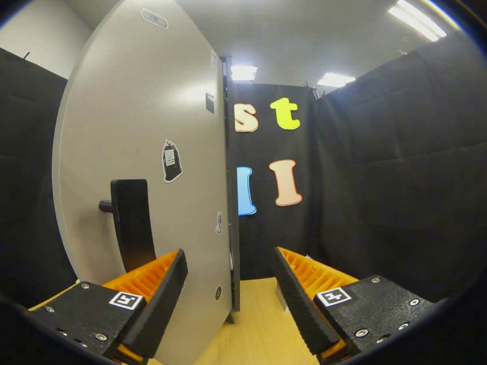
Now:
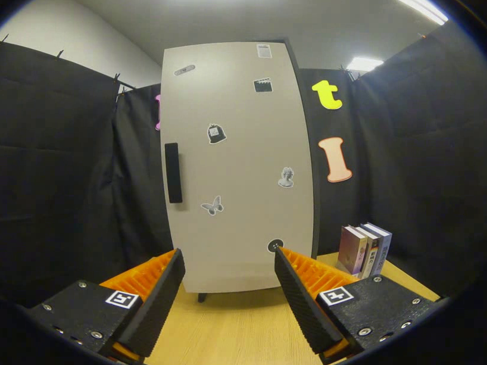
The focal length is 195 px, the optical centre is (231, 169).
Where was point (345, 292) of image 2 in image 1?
on the gripper
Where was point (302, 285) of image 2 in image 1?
on the gripper
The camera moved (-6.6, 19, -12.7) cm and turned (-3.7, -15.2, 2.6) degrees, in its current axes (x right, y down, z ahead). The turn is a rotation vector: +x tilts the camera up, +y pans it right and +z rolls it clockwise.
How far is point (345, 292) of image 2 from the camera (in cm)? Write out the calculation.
In image 1: it moves with the camera, so can't triangulate
Depth ≈ 6.1 cm
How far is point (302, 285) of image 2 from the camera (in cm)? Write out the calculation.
In image 1: it moves with the camera, so can't triangulate
Depth ≈ 8.7 cm
